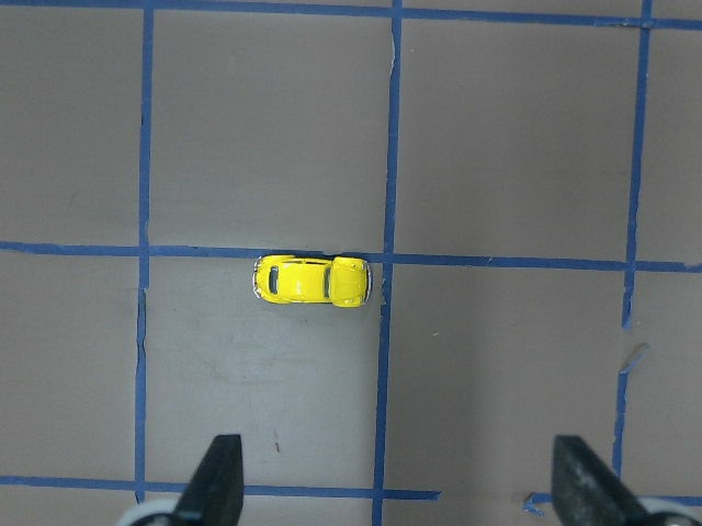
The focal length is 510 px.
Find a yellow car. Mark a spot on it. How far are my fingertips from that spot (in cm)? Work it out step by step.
Where the fingertips would meet: at (393, 447), depth ~ 16.0 cm
Yellow car: at (340, 282), depth ~ 47.5 cm
Forward = object depth - fingertip depth = 47.5 - 16.0 = 31.5 cm
Right of the fingertips ~ -2.5 cm
Down from the fingertips ~ -4.1 cm
Distance = sqrt(forward**2 + right**2 + down**2) = sqrt(31.5**2 + (-2.5)**2 + (-4.1)**2) = 31.9 cm
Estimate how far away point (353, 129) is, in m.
0.500
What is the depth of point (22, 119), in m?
0.496
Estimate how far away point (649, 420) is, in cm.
51.4
